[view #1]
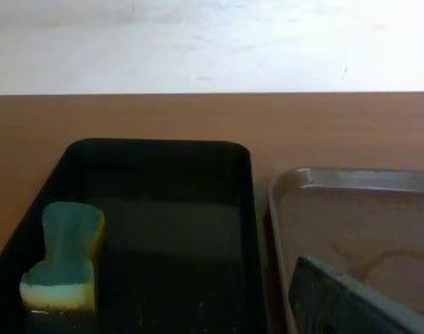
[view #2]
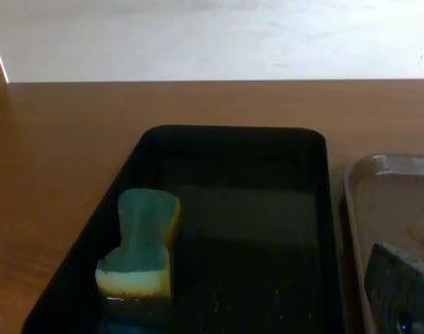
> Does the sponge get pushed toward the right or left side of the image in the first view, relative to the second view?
left
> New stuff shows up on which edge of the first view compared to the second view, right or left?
right
